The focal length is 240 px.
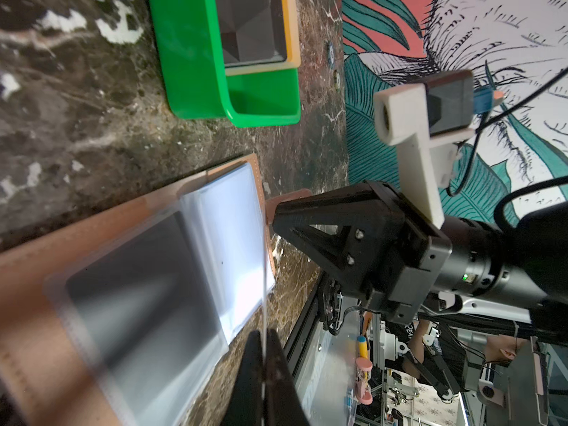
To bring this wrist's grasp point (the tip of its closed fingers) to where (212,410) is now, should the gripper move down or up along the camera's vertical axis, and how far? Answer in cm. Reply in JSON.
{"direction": "down", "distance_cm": 6.9}

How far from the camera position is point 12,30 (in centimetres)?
6.2

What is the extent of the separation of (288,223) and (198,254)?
0.274 ft

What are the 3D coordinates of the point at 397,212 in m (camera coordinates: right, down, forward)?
(0.075, 0.000, 0.169)

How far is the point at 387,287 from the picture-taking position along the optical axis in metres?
0.168

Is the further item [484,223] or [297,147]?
[297,147]

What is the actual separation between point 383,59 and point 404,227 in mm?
568

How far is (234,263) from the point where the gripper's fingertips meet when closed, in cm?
6.6

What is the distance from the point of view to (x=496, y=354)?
68.9cm

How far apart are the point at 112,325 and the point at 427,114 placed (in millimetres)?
186

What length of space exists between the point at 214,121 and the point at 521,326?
2.692 feet

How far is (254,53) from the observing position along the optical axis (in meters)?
0.118

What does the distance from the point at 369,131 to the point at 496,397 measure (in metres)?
0.752

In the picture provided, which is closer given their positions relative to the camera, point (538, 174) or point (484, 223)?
point (484, 223)

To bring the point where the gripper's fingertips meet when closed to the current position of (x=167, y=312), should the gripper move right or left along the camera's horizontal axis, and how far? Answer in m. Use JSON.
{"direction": "left", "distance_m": 0.044}

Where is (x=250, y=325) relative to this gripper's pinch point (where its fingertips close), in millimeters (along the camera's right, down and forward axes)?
(-18, 36, 99)

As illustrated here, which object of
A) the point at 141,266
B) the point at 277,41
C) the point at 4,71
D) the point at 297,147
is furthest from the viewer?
the point at 297,147

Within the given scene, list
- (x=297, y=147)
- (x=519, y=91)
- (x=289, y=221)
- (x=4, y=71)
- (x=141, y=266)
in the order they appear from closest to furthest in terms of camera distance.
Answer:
(x=4, y=71), (x=141, y=266), (x=289, y=221), (x=297, y=147), (x=519, y=91)

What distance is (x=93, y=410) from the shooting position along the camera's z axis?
79 mm

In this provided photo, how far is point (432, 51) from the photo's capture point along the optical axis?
551mm

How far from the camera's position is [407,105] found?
14.6 cm

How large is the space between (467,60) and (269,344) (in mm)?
689

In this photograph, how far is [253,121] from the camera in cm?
11.3

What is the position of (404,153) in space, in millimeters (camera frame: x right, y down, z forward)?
(82, -39, 173)

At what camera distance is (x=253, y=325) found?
0.197 metres

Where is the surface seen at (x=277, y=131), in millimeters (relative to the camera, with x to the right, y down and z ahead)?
(-8, -75, 234)

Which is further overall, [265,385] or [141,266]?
[141,266]
